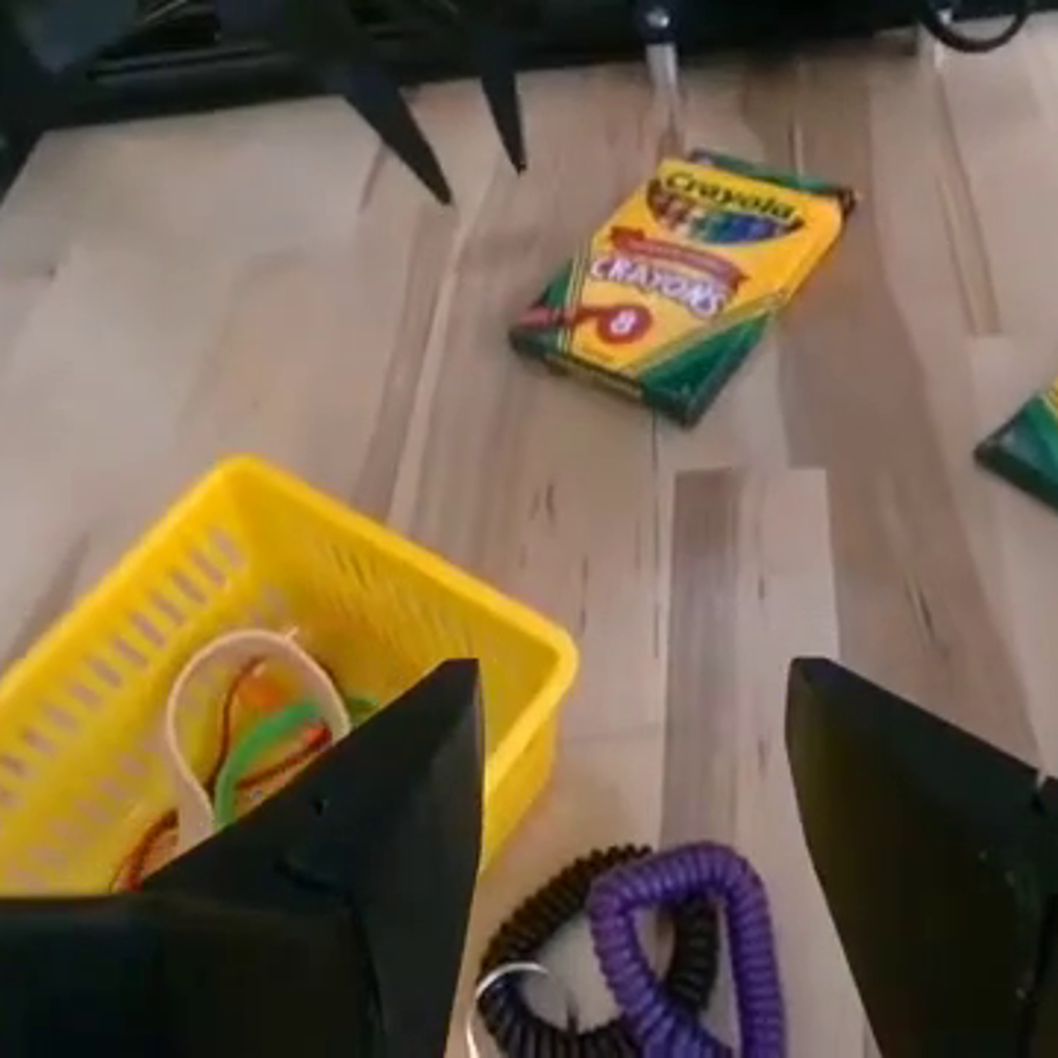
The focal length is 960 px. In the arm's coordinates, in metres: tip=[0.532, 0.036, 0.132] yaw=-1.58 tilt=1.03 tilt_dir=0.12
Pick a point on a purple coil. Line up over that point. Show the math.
Purple coil: pixel (697, 868)
Where the gripper would land: (727, 957)
Gap right in the image ≈ -0.004 m
Gap up in the image ≈ 0.016 m
Image right, in the arm's axes = (cos(yaw), sin(yaw)) = (cos(-1.58), sin(-1.58)) = (-0.009, -1.000)
Image up, in the arm's axes = (-sin(yaw), cos(yaw)) = (1.000, -0.009)
Move = gap right · image right + gap up · image up = -0.004 · (-0.009, -1.000) + 0.016 · (1.000, -0.009) = (0.016, 0.004) m
New position = tip + move = (0.532, 0.036) + (0.016, 0.004) = (0.548, 0.040) m
Distance to move = √(0.016² + 0.004²) = 0.016 m
Already lined up (within 0.02 m)? 0.016 < 0.02, so yes
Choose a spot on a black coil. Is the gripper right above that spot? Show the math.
Black coil: pixel (501, 1009)
Where the gripper would land: (727, 957)
Gap right in the image ≈ -0.050 m
Gap up in the image ≈ -0.008 m
Image right, in the arm's axes = (cos(yaw), sin(yaw)) = (cos(-1.58), sin(-1.58)) = (-0.009, -1.000)
Image up, in the arm's axes = (-sin(yaw), cos(yaw)) = (1.000, -0.009)
Move = gap right · image right + gap up · image up = -0.050 · (-0.009, -1.000) + (-0.008) · (1.000, -0.009) = (-0.008, 0.050) m
New position = tip + move = (0.532, 0.036) + (-0.008, 0.050) = (0.524, 0.086) m
Distance to move = √((-0.008)² + 0.050²) = 0.051 m
Lined up (within 0.02 m)? 0.051 ≥ 0.02, so no
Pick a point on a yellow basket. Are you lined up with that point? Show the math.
Yellow basket: pixel (19, 818)
Where the gripper would land: (727, 957)
Gap right in the image ≈ -0.161 m
Gap up in the image ≈ 0.031 m
Image right, in the arm's axes = (cos(yaw), sin(yaw)) = (cos(-1.58), sin(-1.58)) = (-0.009, -1.000)
Image up, in the arm's axes = (-sin(yaw), cos(yaw)) = (1.000, -0.009)
Move = gap right · image right + gap up · image up = -0.161 · (-0.009, -1.000) + 0.031 · (1.000, -0.009) = (0.032, 0.161) m
New position = tip + move = (0.532, 0.036) + (0.032, 0.161) = (0.564, 0.197) m
Distance to move = √(0.032² + 0.161²) = 0.164 m
Lined up (within 0.02 m)? 0.164 ≥ 0.02, so no
